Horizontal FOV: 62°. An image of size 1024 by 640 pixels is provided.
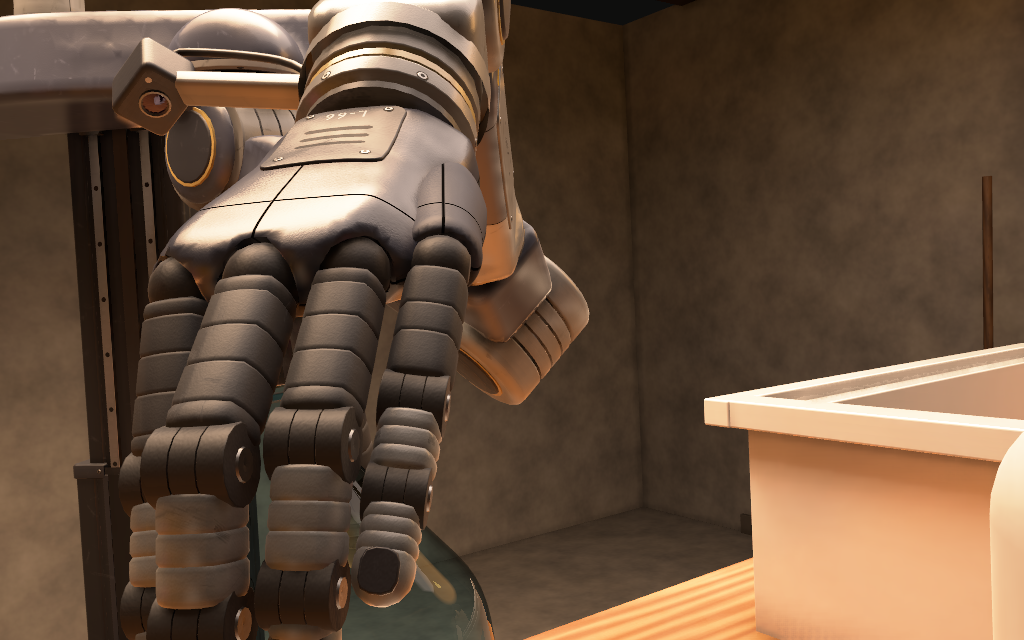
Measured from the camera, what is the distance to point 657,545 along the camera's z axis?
3.885 meters

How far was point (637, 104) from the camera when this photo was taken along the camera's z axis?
4405 mm

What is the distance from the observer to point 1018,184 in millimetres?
2961

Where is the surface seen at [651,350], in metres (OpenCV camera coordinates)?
(0.727, 0.159, 4.436)

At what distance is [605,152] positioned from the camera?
4.389m

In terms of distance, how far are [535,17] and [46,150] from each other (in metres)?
2.275

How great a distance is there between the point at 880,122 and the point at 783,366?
1.104 metres

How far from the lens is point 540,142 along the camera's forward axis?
413.6 cm

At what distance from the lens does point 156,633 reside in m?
0.151

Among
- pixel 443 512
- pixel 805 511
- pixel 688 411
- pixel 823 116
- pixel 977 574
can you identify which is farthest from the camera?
pixel 688 411

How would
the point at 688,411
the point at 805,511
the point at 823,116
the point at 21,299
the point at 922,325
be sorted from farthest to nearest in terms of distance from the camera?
1. the point at 688,411
2. the point at 823,116
3. the point at 922,325
4. the point at 21,299
5. the point at 805,511

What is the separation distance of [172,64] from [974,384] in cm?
83.7

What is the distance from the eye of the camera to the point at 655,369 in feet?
14.505

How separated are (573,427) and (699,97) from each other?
67.70 inches

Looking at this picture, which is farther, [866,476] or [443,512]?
[443,512]

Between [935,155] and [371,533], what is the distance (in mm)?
3490

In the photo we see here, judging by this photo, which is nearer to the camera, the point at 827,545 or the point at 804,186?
the point at 827,545

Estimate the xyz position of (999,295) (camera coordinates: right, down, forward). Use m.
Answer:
(1.738, -0.087, 3.034)

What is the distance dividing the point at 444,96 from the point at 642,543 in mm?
3874

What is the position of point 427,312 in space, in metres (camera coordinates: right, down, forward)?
(-0.018, -0.002, 0.186)

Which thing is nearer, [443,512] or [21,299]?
[21,299]

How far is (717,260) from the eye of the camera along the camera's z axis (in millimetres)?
4048

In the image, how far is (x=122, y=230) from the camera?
917 mm
